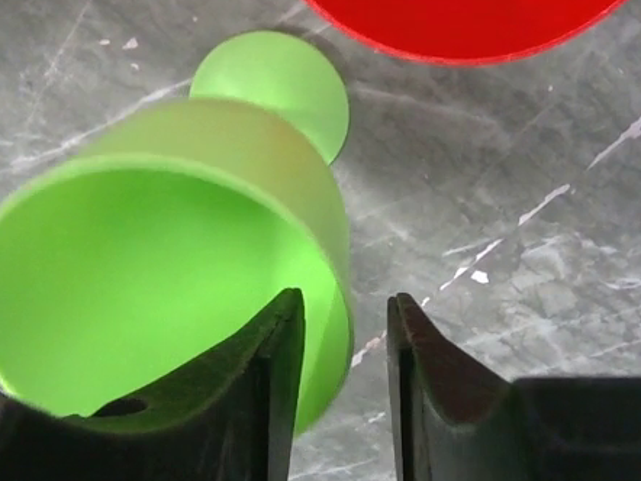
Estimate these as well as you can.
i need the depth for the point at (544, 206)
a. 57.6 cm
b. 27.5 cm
b. 27.5 cm
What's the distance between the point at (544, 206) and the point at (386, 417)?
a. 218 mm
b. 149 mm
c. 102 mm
b. 149 mm
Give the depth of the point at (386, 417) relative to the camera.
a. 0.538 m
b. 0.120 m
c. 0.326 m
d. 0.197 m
c. 0.326 m
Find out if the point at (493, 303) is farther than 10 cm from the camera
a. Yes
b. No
a. Yes
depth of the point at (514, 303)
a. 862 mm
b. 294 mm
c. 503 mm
b. 294 mm
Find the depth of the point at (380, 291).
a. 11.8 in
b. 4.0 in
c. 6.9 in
a. 11.8 in
